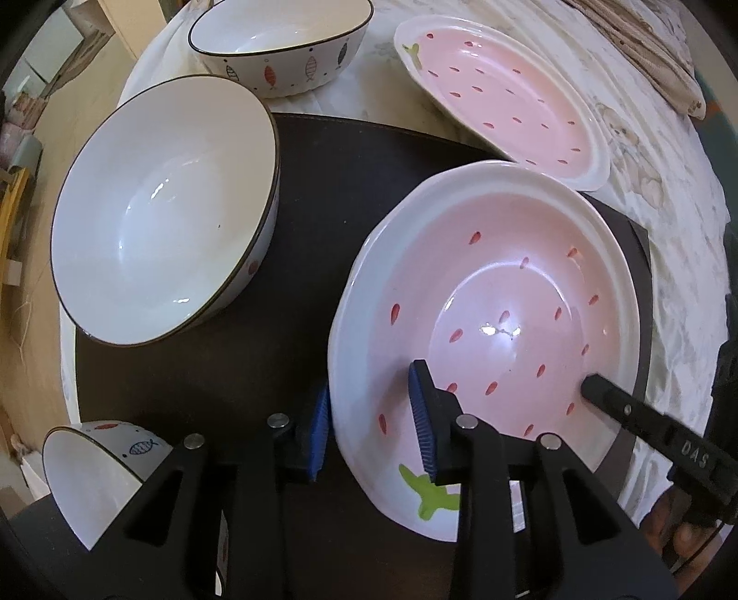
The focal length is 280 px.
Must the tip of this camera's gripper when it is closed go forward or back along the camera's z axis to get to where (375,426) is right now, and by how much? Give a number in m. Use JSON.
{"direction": "back", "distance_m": 0.023}

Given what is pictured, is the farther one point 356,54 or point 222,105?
point 356,54

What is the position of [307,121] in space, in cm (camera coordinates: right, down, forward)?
(-3.8, -10.5, 14.4)

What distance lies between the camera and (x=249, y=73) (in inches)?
4.13

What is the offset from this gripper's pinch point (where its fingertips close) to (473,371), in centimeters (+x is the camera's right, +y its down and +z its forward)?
(5.4, 0.4, 0.8)

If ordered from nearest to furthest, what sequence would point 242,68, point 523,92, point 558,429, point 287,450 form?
point 287,450 → point 242,68 → point 558,429 → point 523,92

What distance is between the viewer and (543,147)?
0.17 meters

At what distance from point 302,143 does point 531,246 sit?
143 millimetres

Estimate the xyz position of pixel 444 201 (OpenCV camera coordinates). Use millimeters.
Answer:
(33, -42, 119)

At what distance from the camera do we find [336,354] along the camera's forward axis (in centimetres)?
10.2

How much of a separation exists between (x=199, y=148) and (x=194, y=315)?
0.08m

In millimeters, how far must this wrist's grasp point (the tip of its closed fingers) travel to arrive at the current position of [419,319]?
33

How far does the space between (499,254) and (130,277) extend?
0.19m

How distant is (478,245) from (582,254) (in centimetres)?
7.4

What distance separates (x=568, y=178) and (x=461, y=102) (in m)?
0.09

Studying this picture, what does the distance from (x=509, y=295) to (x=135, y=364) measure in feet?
0.71

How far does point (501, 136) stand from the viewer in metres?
0.17

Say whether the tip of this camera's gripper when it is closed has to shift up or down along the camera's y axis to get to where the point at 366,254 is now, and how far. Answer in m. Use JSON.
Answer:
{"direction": "up", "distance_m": 0.051}

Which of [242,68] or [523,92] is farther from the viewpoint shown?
[523,92]

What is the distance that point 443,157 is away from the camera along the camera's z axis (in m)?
0.16

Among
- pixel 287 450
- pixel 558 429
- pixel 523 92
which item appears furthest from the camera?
pixel 523 92

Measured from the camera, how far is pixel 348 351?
0.11 metres

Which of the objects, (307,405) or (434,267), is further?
(434,267)

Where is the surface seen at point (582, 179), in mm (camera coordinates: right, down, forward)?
(157, -86, 154)

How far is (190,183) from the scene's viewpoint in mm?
109

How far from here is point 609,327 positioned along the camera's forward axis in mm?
140

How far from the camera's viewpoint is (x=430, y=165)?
0.504ft
